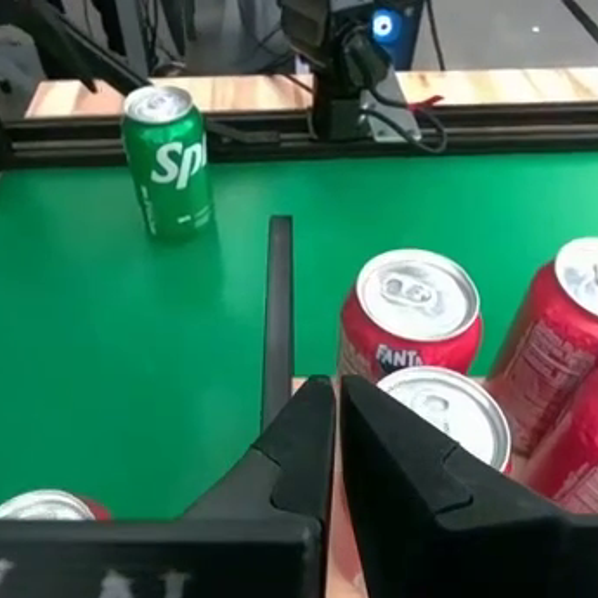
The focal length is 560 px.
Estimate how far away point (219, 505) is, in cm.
6.0
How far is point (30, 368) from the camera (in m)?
0.42
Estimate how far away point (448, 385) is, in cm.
22.0
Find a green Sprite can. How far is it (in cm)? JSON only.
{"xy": [162, 127], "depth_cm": 42.2}
